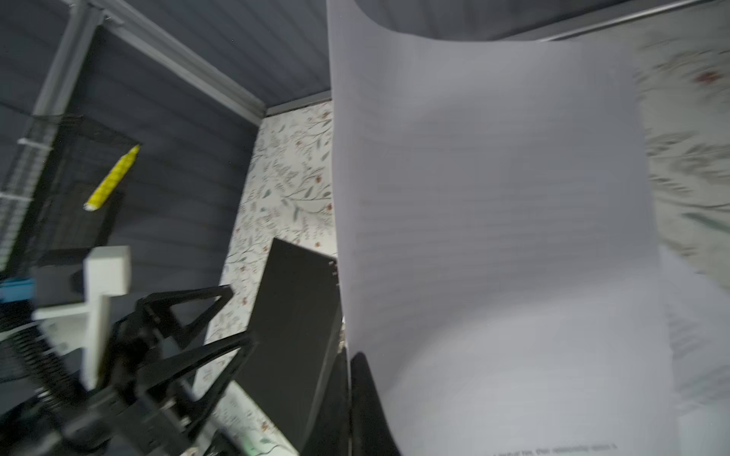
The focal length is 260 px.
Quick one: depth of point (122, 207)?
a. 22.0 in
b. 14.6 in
a
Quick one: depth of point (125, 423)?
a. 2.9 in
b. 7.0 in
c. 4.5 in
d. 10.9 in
b
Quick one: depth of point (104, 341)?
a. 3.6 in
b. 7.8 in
b
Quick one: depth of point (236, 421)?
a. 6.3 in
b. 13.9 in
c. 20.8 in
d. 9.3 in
c
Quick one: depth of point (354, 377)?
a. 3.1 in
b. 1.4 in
a
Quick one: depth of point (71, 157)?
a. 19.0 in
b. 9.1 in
a
